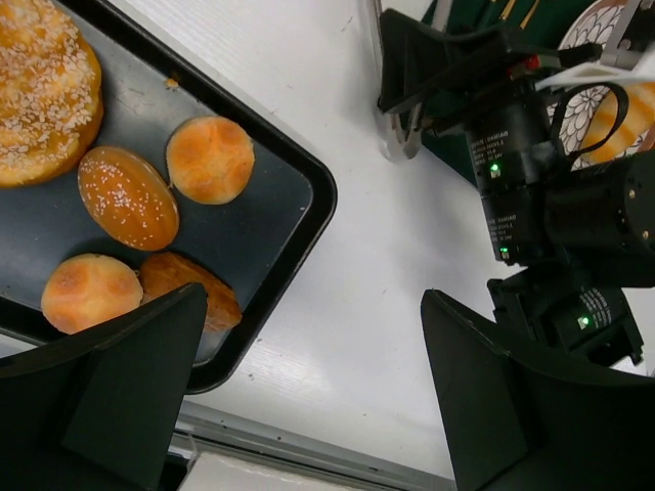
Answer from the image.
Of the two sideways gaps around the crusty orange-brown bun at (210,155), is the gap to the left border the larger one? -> No
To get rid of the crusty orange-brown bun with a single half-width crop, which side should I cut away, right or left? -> Left
